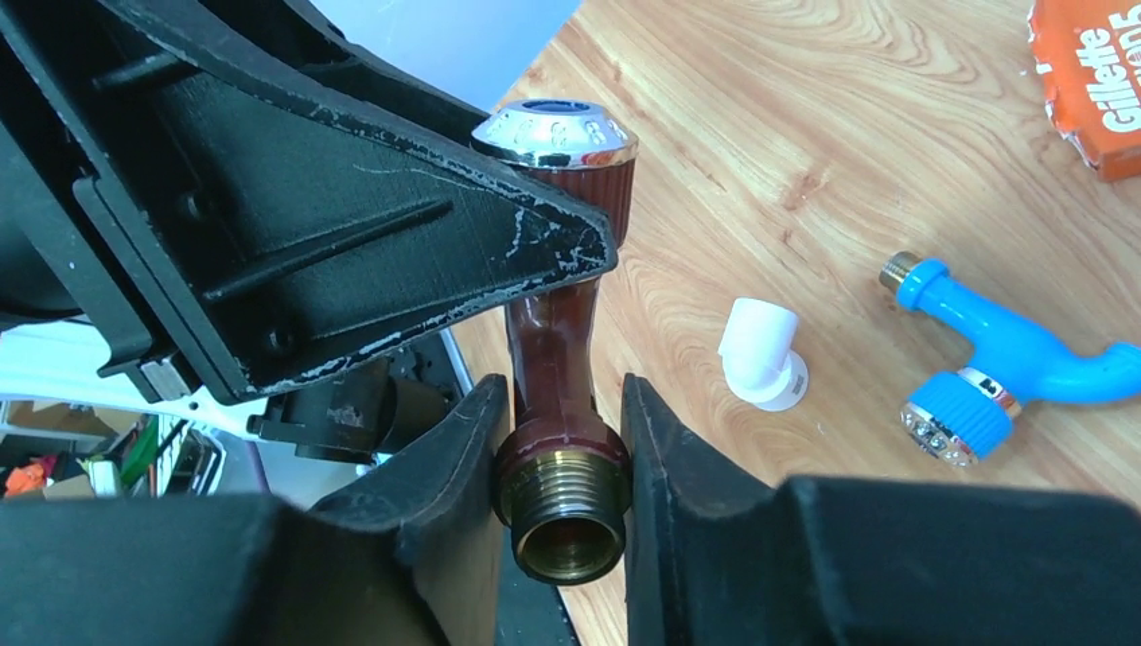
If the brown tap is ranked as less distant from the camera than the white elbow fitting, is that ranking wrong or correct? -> correct
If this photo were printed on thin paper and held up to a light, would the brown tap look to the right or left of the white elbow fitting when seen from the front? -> left
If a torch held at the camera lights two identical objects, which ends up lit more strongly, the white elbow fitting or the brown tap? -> the brown tap
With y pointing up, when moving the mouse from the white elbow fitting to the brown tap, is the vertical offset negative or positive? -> positive
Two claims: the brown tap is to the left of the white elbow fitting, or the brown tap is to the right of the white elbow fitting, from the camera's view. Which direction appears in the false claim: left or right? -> right
